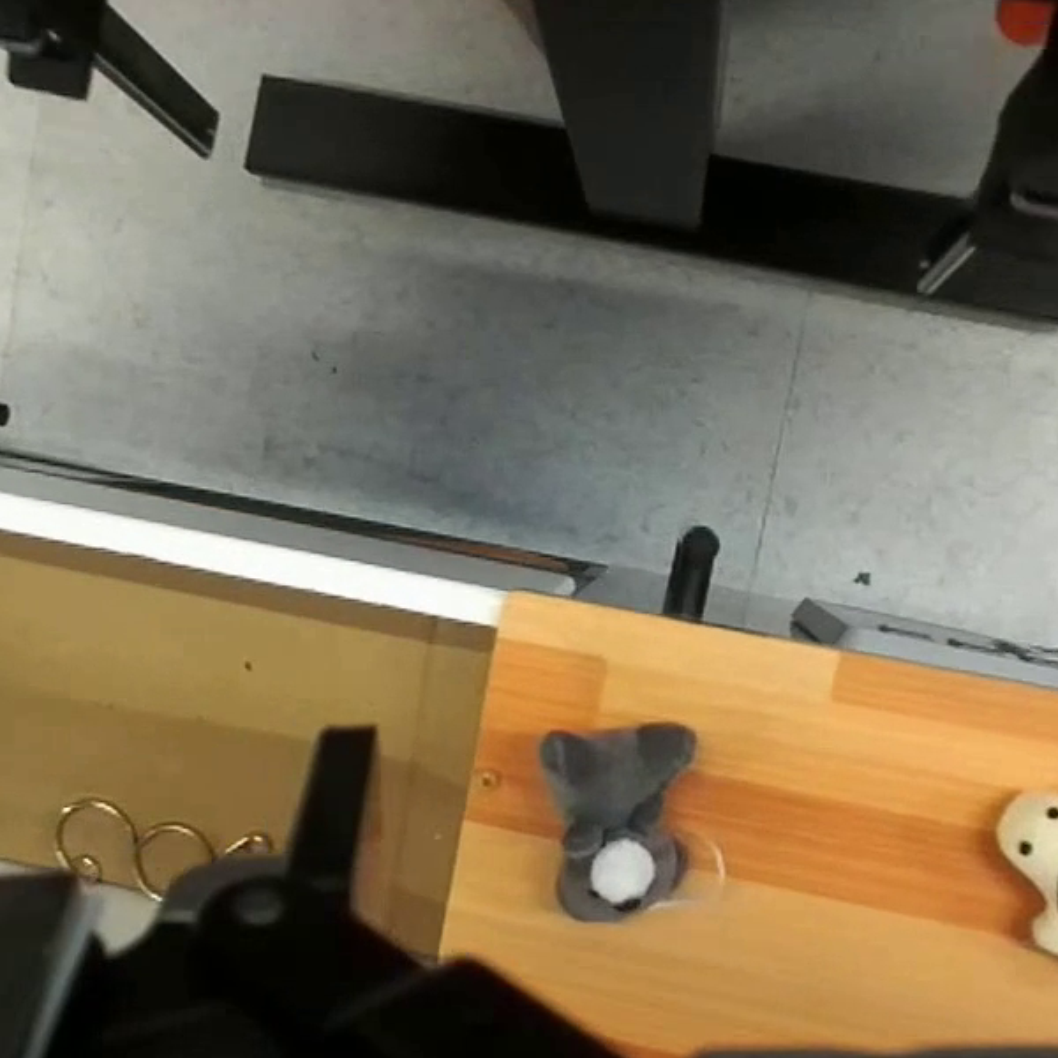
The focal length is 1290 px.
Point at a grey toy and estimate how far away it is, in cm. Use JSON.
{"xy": [612, 771], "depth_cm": 39.8}
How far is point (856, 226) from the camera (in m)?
0.943
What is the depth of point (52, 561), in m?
0.526
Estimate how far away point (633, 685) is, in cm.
41.5
